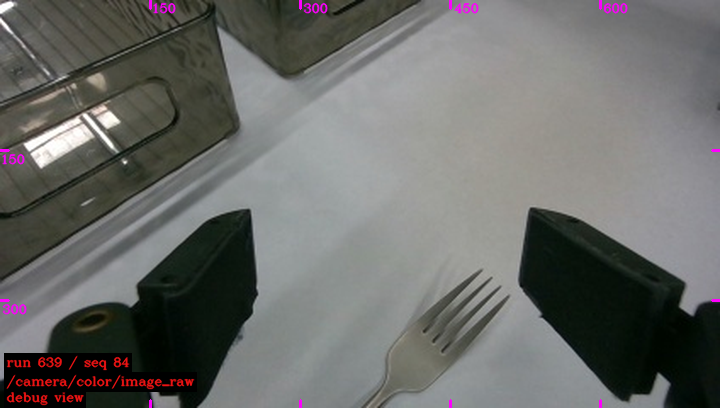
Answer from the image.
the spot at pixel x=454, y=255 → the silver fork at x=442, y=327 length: 3.8 cm
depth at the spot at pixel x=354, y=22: 25.2 cm
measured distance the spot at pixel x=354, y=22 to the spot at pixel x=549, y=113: 14.8 cm
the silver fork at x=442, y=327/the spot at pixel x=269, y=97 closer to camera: The silver fork at x=442, y=327
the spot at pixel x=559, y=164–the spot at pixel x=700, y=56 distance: 19.1 cm
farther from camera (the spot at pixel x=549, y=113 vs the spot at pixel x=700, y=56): The spot at pixel x=700, y=56
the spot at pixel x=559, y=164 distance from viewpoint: 22.9 cm
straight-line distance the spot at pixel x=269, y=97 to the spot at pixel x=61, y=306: 15.5 cm
